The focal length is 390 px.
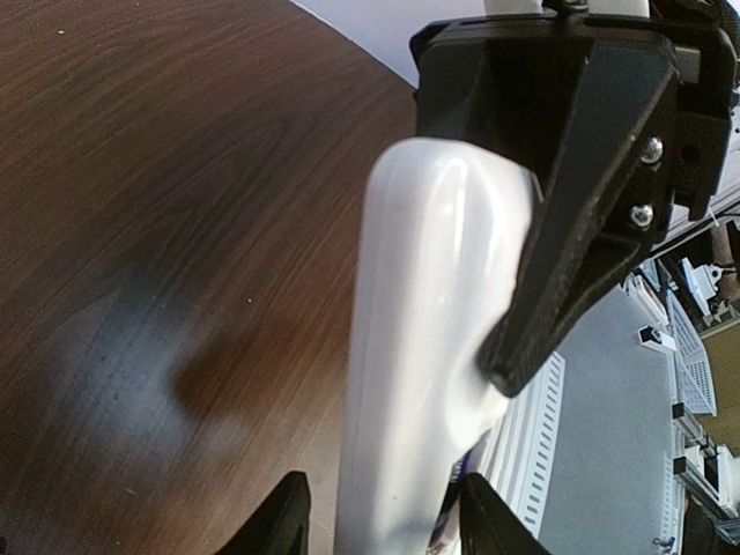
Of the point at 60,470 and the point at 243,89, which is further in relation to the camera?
the point at 243,89

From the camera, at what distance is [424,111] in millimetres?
86

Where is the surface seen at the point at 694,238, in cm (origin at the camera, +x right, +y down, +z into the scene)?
(105.6, -16.9, 100.9)

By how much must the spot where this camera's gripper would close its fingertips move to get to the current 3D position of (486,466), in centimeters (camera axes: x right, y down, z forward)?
(8.9, 9.7, 20.5)

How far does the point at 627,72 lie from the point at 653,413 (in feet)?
2.155

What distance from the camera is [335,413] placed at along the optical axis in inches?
10.11

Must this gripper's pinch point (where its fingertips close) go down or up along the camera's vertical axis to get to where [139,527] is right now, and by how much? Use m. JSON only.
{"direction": "down", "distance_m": 0.079}

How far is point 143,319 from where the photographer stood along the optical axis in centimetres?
21.2

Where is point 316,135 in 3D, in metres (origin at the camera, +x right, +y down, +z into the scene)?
(-0.063, -0.152, 0.363)

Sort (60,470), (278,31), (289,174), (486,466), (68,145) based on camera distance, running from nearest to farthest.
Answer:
(60,470), (68,145), (486,466), (289,174), (278,31)

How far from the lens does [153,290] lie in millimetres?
222

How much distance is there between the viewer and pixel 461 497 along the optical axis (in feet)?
0.279

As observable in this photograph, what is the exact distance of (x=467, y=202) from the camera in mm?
54

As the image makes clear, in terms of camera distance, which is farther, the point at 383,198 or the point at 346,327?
the point at 346,327

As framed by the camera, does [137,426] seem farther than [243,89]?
No

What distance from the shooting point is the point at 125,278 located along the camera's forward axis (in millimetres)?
215

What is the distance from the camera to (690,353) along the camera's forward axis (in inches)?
31.41

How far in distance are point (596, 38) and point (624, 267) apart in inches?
2.31

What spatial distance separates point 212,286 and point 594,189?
0.240 m

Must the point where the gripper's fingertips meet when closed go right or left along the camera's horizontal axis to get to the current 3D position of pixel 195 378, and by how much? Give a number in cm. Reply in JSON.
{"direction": "left", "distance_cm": 11.4}

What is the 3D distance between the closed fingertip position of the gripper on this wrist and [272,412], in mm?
159

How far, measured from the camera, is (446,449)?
6.7 centimetres

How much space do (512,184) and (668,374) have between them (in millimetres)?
803

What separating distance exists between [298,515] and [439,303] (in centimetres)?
6.4

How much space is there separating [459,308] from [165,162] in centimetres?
29.0

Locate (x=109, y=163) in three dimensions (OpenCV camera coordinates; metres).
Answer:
(-0.204, -0.094, 0.235)

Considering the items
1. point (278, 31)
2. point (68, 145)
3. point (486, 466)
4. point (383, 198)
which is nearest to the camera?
point (383, 198)
